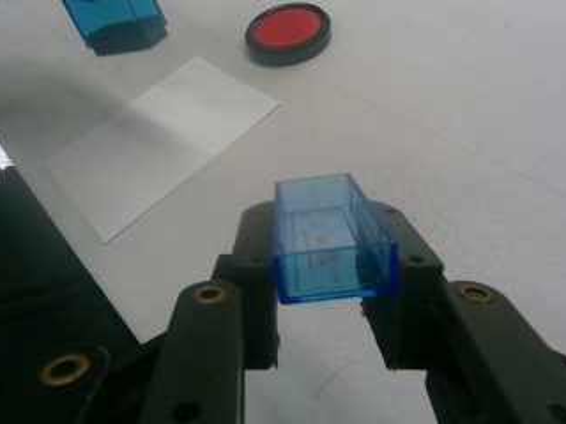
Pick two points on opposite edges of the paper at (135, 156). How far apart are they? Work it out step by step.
Actual size ≈ 14.6 cm
Edges: (76, 202), (236, 80)
Size in the image = √((236 − 76)² + (202 − 80)²) = 201 px
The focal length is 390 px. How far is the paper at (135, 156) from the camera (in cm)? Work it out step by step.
Distance = focal length × actual size / size in the image = 390 × 14.6 / 201 = 28.3 cm
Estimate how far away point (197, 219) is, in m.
0.229
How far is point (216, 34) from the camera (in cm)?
34.1
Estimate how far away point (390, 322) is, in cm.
7.9
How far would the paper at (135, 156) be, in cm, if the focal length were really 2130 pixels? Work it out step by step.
Distance = focal length × actual size / size in the image = 2130 × 14.6 / 201 = 154.7 cm
